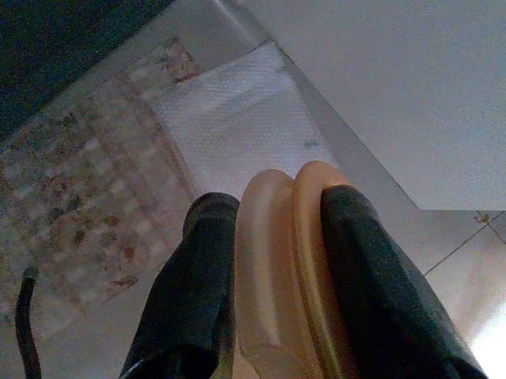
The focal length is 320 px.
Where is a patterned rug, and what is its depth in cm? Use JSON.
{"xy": [96, 195], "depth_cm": 66.2}
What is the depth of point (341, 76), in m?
0.543
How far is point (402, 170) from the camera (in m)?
0.597
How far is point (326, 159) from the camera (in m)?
0.656
